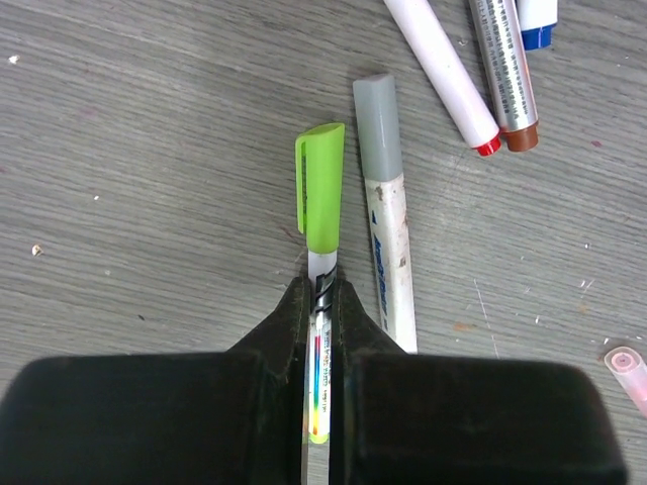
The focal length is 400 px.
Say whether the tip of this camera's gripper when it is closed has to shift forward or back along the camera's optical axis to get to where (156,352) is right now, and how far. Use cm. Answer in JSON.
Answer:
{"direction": "forward", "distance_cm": 1.9}

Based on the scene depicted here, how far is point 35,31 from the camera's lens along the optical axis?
11.3cm

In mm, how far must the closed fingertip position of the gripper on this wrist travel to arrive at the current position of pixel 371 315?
26

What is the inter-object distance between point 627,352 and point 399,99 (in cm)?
14.4

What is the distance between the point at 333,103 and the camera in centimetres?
12.3

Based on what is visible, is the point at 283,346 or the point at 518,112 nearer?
the point at 283,346

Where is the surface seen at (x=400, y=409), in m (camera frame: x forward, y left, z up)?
(0.032, -0.006, -0.014)

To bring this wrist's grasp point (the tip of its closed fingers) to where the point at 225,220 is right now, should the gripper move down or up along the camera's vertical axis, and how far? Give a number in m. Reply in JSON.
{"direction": "up", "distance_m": 0.025}

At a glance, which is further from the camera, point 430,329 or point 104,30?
point 430,329

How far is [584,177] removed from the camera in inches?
5.28

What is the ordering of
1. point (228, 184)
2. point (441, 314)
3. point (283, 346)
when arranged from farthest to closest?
point (441, 314) → point (228, 184) → point (283, 346)

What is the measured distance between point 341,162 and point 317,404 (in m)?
0.101

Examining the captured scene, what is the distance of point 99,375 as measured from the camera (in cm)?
3.3

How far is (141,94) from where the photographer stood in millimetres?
121

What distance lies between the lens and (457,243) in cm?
14.5

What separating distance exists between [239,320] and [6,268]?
0.293 ft

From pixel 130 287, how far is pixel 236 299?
4.1 centimetres

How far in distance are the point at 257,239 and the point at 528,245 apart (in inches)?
3.92

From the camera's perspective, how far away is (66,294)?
154mm

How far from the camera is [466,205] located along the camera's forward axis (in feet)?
0.455

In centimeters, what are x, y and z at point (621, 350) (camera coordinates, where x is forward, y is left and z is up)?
(16.7, -12.6, -4.5)

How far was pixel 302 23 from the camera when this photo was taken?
0.113 metres

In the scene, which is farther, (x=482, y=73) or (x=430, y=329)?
(x=430, y=329)

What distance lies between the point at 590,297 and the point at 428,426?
6.28 inches

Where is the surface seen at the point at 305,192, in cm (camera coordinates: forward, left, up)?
(12.4, 0.6, 1.6)

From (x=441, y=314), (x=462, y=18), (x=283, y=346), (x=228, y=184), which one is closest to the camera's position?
(x=283, y=346)

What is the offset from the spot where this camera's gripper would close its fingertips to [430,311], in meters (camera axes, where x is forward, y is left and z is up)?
(0.009, -0.045, -0.010)
